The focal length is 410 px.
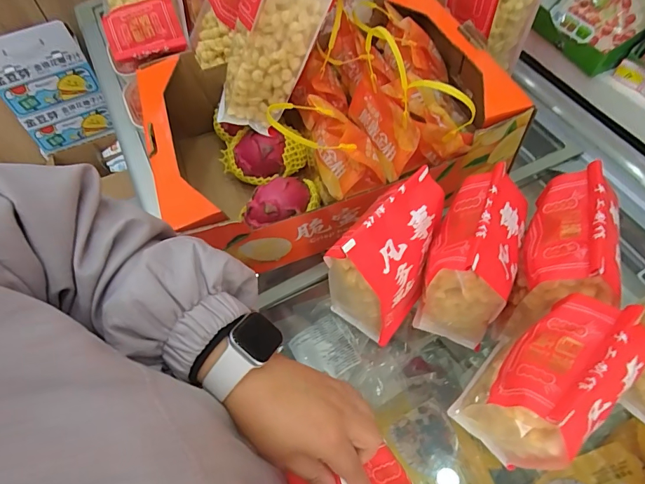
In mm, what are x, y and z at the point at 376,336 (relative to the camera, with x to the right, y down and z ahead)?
(77, 135, 582)

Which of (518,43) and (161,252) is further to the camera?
(518,43)

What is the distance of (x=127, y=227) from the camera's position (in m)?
0.31

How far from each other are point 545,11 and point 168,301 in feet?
2.82

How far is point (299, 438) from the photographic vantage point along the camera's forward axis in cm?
28.5

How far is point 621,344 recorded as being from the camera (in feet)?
1.15

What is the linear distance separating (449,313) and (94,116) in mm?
1486

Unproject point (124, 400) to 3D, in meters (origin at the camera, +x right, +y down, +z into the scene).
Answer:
(-0.103, 0.082, 0.213)

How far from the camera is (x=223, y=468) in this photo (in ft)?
0.75

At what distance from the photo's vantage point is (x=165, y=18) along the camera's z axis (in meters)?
0.81

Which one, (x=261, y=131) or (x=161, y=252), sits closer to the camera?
(x=161, y=252)

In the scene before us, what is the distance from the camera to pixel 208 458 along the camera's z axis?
0.22 meters

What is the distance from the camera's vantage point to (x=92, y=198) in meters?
0.31

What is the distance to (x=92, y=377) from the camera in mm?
208

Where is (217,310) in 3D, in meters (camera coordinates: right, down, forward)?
(-0.079, 0.051, 0.306)

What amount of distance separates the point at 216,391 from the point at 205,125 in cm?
61.3

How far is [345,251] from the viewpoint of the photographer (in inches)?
16.76

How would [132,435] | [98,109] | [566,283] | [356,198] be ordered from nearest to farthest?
1. [132,435]
2. [566,283]
3. [356,198]
4. [98,109]

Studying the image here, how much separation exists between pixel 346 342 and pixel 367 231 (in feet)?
1.11

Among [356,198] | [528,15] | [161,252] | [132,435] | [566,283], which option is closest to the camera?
[132,435]

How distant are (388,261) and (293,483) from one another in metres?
0.23

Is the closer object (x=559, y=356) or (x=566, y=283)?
(x=559, y=356)

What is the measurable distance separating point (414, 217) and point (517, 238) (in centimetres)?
12.4
